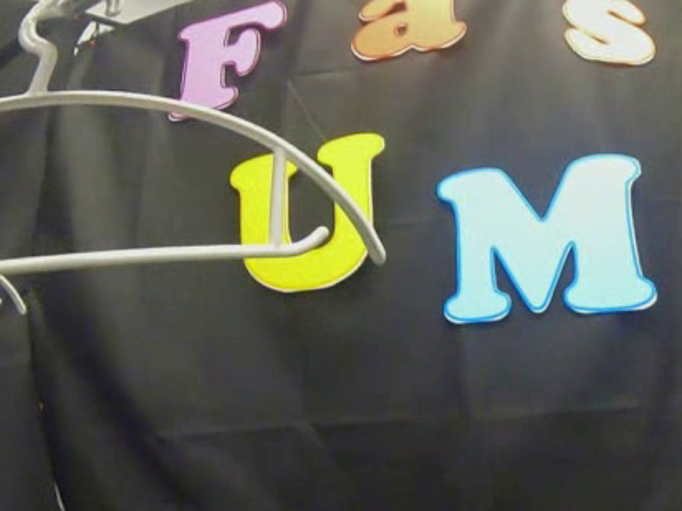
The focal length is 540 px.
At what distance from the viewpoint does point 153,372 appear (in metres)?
0.993

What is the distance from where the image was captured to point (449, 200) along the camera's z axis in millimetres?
888

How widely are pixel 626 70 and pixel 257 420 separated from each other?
3.299ft

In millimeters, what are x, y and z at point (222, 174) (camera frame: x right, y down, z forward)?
(-250, -198, 1077)

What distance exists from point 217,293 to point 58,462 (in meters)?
0.595

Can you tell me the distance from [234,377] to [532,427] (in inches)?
21.08

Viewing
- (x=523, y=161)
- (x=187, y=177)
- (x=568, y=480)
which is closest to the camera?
(x=568, y=480)

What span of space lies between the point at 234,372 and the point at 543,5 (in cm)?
101.4

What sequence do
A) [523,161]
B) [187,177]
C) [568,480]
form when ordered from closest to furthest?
[568,480] → [523,161] → [187,177]

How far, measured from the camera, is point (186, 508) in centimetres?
91.0

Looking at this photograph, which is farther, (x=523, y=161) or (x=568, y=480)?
(x=523, y=161)

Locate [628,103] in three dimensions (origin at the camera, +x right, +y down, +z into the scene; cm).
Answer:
(48.6, -35.2, 84.5)

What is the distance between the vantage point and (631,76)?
0.860 metres

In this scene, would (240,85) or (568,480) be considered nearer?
(568,480)

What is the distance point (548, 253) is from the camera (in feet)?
2.647

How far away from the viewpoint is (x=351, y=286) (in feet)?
2.972

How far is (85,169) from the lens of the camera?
3.777 ft

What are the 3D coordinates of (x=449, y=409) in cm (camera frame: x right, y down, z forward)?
(16.9, 27.5, 79.1)

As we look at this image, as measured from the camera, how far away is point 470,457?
0.756m

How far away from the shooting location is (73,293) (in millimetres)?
1056

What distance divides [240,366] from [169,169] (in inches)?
20.28

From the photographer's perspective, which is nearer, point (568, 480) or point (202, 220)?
point (568, 480)

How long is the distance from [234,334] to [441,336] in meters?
0.383
